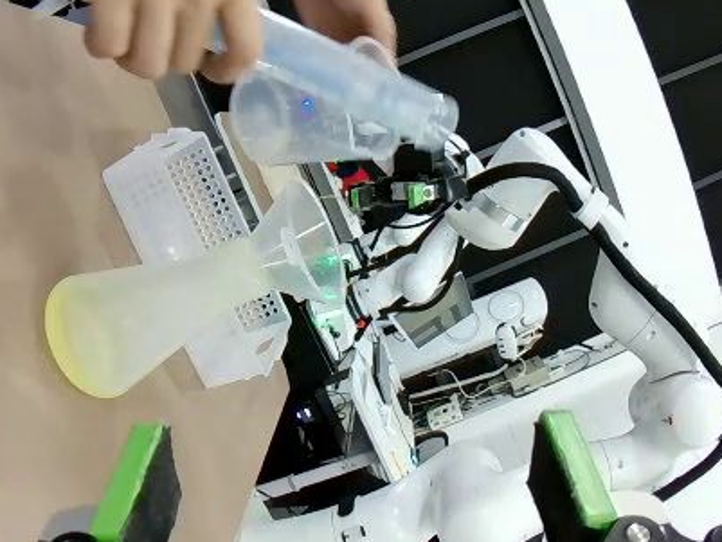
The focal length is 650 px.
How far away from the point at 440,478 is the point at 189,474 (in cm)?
40.8

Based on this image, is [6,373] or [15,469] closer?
[15,469]

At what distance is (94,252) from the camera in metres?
0.573

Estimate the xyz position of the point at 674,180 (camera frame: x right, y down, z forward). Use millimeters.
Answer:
(1993, -563, 3795)

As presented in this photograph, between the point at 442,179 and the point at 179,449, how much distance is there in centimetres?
42.8

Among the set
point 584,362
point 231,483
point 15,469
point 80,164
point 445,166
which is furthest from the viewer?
point 584,362

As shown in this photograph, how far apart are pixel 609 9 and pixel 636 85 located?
19.39 inches

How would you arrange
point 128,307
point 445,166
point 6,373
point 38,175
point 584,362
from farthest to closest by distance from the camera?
point 584,362 → point 445,166 → point 38,175 → point 128,307 → point 6,373

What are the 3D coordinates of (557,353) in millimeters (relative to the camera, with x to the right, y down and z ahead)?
(1383, 588, 4437)

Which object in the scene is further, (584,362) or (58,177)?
(584,362)

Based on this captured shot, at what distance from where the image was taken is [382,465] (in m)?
2.006

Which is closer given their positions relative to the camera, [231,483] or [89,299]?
[89,299]

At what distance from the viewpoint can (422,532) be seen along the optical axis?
854mm

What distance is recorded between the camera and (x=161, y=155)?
0.637m

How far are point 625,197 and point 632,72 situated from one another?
775 millimetres

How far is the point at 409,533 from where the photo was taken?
84.8cm

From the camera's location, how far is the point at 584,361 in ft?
14.449

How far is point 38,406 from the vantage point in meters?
0.406

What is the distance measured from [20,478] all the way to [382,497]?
23.76 inches

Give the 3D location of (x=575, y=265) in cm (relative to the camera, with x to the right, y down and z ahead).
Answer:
(144.0, -3.2, 422.4)

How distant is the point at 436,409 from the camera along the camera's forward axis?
478.2 centimetres

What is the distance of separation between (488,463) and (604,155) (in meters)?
3.335

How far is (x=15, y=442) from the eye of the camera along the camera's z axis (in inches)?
14.38
